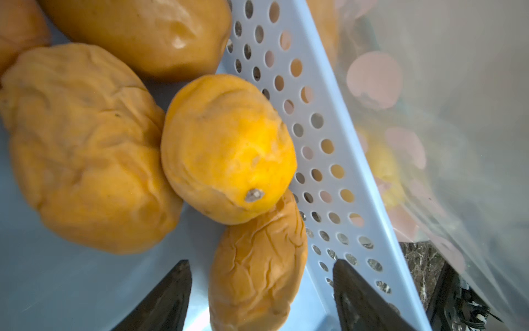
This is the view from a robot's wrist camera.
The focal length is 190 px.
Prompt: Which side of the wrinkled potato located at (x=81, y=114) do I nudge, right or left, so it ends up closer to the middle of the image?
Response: left

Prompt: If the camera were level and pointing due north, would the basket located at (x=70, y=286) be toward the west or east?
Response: west

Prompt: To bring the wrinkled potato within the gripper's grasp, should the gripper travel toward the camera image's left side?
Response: yes

